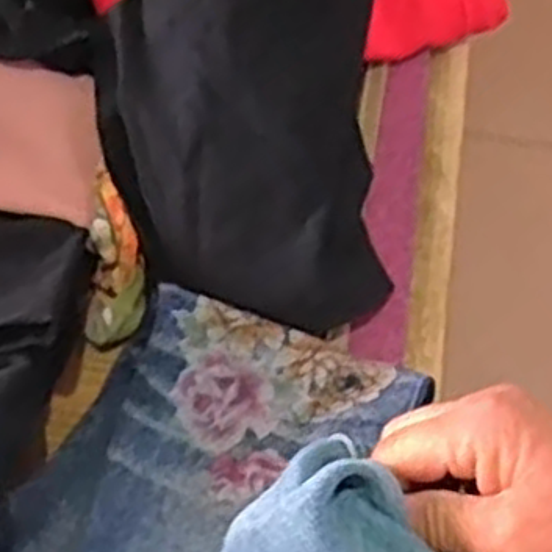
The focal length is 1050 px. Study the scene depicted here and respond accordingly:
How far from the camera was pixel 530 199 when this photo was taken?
5.012 feet

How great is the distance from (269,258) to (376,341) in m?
0.089

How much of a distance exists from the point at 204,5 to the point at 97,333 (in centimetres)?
20.9

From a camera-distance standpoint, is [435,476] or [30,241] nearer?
[435,476]

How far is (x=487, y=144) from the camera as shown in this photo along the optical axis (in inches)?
60.28

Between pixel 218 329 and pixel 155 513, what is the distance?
108 millimetres

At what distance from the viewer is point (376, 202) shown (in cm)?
69.6

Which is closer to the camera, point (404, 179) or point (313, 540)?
point (313, 540)

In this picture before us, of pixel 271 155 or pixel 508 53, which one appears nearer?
pixel 271 155

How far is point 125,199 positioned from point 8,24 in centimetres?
13.5

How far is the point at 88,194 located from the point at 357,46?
0.194 metres

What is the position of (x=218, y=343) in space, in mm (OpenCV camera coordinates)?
(-33, 38, 605)

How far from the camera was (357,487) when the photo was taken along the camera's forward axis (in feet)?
1.172

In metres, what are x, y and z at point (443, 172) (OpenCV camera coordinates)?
(0.116, -0.072, 0.734)

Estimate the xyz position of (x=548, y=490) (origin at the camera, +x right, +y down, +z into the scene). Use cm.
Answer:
(8.8, 6.9, 34.9)

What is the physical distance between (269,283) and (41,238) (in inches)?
5.31

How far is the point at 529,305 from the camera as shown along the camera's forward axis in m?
1.552

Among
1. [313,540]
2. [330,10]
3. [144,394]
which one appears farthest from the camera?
[330,10]

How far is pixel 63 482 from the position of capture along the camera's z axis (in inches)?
23.05

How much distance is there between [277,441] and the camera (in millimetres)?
593

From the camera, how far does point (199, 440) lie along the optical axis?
1.953ft

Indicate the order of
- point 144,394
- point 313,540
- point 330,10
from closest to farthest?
point 313,540 → point 144,394 → point 330,10

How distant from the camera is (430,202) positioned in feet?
2.339
